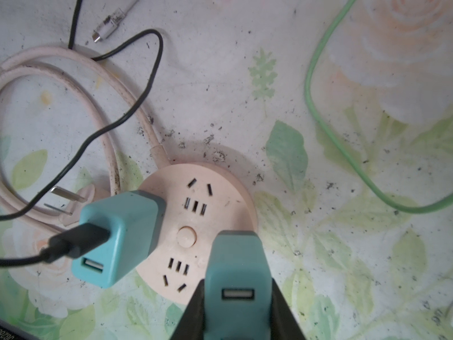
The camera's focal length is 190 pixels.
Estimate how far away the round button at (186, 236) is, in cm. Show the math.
Physical size ~ 1.5 cm
Opposite edges: (179, 244), (193, 229)
Size in pixels = sqrt((193 - 179)**2 + (244 - 229)**2) = 21 px
Distance = focal length * physical size / size in pixels = 190 * 1.5 / 21 = 13.6 cm
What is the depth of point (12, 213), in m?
0.187
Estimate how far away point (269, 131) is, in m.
0.152
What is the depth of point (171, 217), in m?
0.139
